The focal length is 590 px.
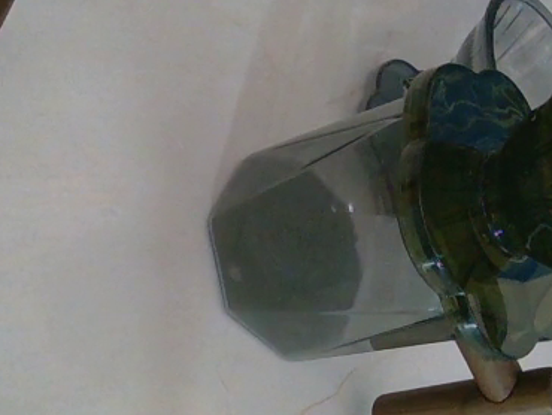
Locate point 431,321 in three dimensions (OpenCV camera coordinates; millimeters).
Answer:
(46, 34, 176)

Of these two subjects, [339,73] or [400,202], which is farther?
[339,73]

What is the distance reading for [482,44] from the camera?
0.837 feet

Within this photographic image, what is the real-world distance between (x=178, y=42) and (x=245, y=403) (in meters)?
0.151

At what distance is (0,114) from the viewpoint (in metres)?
0.191

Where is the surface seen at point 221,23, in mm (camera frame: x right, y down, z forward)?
(-25, -83, 267)

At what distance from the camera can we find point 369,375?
27.6 cm

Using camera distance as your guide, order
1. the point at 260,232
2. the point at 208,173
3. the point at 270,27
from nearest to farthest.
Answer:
the point at 260,232, the point at 208,173, the point at 270,27

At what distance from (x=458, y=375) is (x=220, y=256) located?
0.169 metres

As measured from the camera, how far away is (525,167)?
0.161m

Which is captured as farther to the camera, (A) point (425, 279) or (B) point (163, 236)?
(B) point (163, 236)

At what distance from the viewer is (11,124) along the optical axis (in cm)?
19.2

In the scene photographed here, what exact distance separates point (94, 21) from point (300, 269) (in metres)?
0.123

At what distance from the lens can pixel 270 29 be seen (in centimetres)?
28.8

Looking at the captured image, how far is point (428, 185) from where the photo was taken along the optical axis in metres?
0.164

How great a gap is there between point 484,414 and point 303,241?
3.74 inches

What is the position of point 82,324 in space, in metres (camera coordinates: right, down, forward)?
(-0.065, 0.039, 0.192)

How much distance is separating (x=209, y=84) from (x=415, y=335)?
13.6cm

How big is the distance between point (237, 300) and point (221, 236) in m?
0.026

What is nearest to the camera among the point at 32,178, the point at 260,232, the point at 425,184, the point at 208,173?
the point at 425,184

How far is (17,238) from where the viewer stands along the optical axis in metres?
0.185

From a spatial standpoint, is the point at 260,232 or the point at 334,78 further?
the point at 334,78

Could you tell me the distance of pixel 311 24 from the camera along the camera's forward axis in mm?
309
